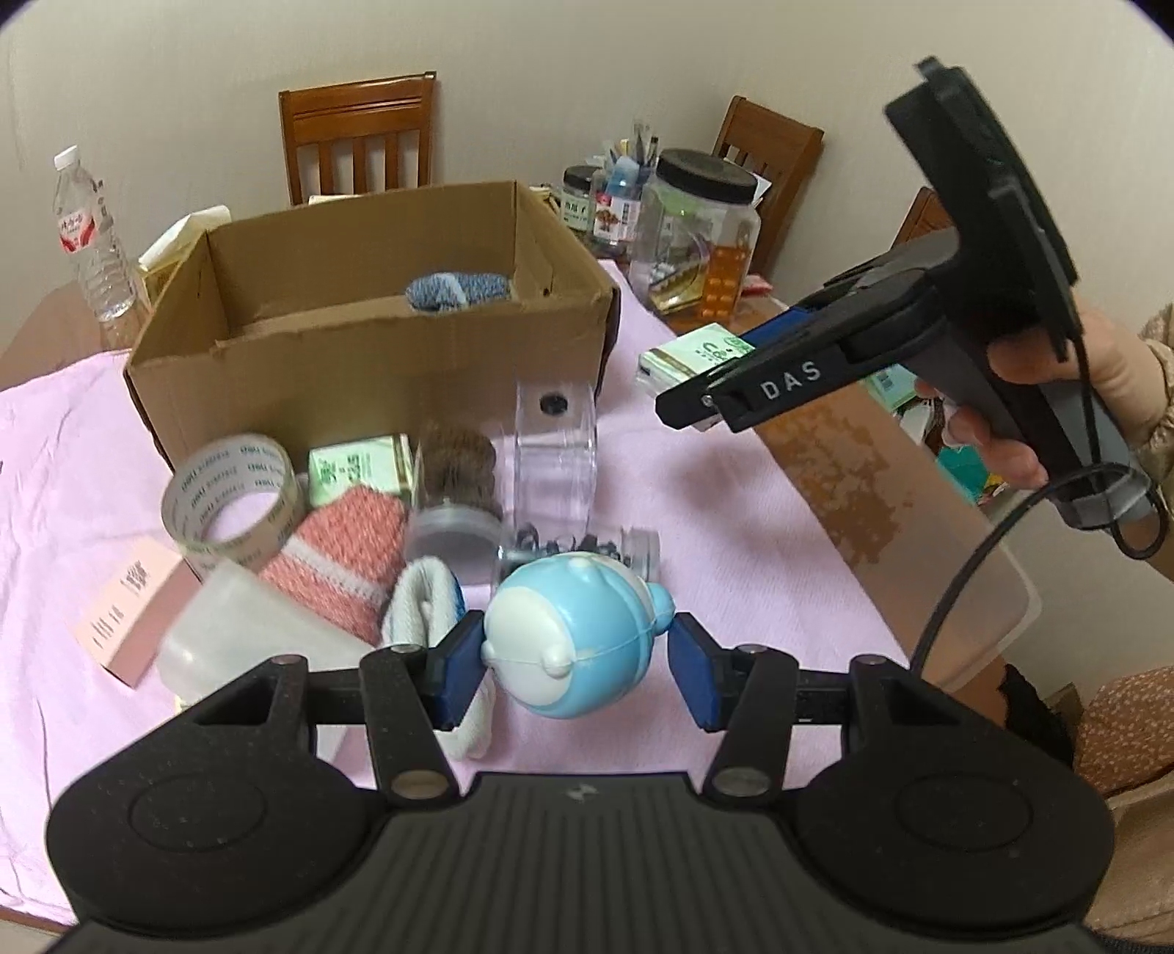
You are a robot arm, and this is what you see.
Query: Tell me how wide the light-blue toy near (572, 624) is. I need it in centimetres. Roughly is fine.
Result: 4 cm
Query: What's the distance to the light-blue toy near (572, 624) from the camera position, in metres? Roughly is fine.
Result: 0.12 m
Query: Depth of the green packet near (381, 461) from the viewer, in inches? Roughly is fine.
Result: 12 in
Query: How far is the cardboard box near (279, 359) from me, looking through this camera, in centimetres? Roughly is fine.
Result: 25 cm
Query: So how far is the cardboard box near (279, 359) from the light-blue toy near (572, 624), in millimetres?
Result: 222 mm
